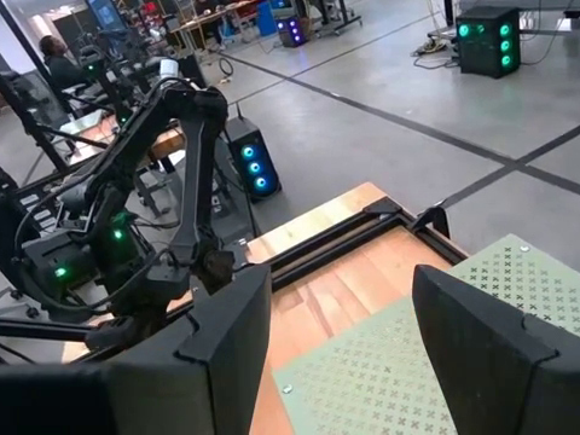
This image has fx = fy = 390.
Of the pair point (152, 74) and point (76, 343), the one farther out is point (152, 74).
For point (406, 347) versus point (148, 322), closer to the camera is point (406, 347).
From where the picture was taken, point (282, 349) is about 24.3 in away.
The camera depth at point (394, 314) is 16.3 in.
Point (289, 207) lies at roughly 100.7 in from the camera.
